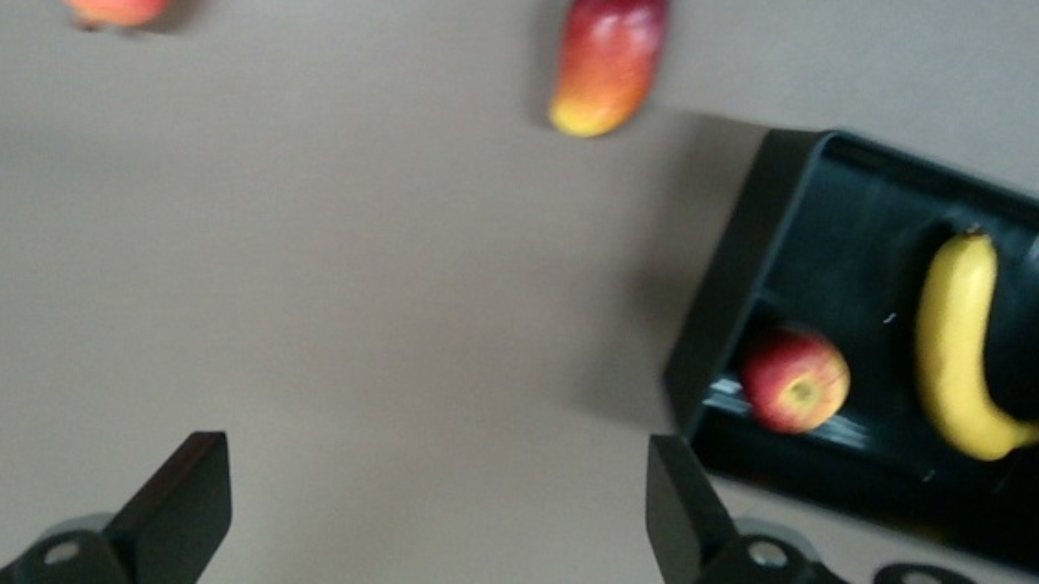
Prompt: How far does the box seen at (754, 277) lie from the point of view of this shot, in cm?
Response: I'd say 45.3 centimetres.

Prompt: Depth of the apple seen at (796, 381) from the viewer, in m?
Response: The depth is 0.490 metres.

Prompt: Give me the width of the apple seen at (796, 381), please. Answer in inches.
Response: Best guess: 2.9 inches.

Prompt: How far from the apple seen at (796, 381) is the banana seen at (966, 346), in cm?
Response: Roughly 13.7 centimetres in a straight line.

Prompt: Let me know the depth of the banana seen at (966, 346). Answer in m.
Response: It's about 0.511 metres away.

